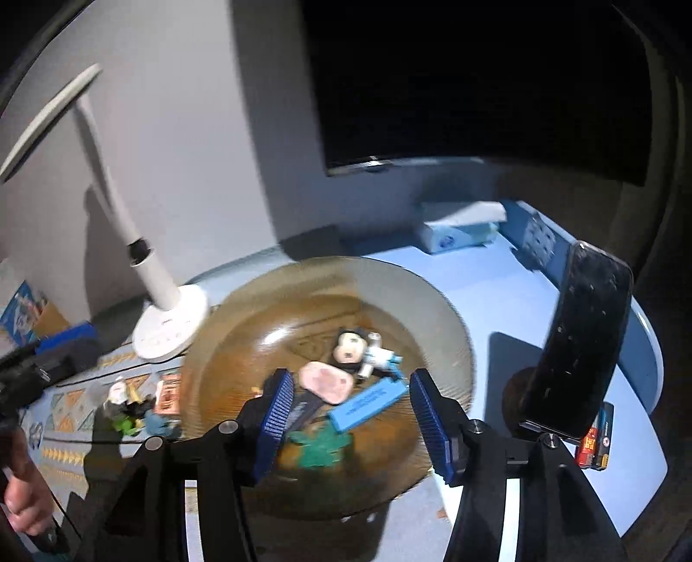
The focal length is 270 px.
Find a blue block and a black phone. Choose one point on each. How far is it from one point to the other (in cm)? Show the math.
Blue block: at (366, 404), depth ≈ 23.5 cm
Black phone: at (570, 379), depth ≈ 15.4 cm
Gap across the image ≈ 16.6 cm
Depth gap = 23.5 − 15.4 = 8.1 cm
Total distance = √(gap across the image² + depth gap²) = √(16.6² + 8.1²) = 18.5 cm
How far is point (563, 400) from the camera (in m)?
0.154
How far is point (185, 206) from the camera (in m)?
0.343
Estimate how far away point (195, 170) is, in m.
0.311
